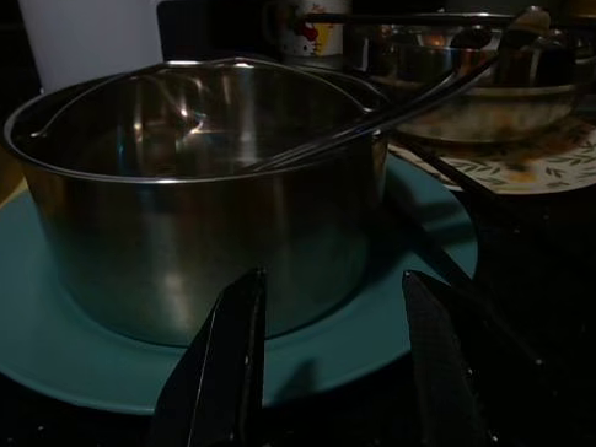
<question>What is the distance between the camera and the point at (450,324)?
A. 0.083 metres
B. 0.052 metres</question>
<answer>A</answer>
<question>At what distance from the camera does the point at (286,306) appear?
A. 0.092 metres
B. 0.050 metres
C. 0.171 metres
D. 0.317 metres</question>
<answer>C</answer>
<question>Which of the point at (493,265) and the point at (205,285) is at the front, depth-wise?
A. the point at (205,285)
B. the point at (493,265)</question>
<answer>A</answer>
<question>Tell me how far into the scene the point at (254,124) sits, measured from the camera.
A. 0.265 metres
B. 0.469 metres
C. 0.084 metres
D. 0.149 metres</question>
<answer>A</answer>
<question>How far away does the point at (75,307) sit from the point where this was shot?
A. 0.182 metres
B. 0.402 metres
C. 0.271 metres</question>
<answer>A</answer>
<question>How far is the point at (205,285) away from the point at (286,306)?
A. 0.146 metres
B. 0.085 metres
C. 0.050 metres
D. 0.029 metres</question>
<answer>D</answer>
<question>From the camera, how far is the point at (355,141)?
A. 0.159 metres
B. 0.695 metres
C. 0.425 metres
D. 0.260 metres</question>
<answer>A</answer>
